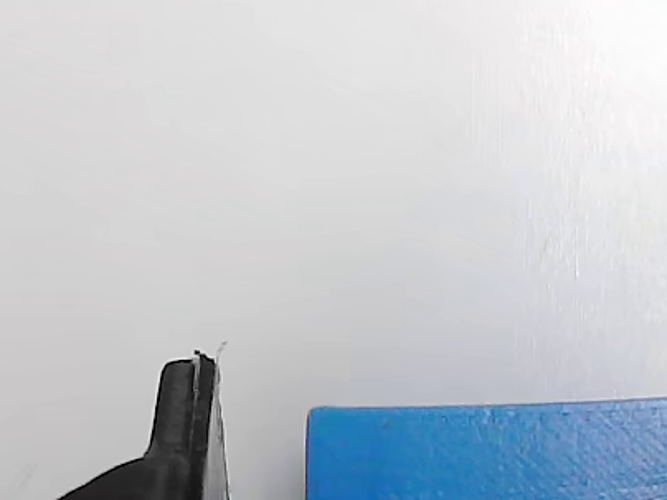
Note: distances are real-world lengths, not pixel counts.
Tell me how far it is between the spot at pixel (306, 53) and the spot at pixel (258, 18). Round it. That's roughly 0.01 meters.
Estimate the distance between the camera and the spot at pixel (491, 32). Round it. Roughly 0.19 meters from the viewpoint.
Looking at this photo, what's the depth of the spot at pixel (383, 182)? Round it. Estimated at 0.18 meters.
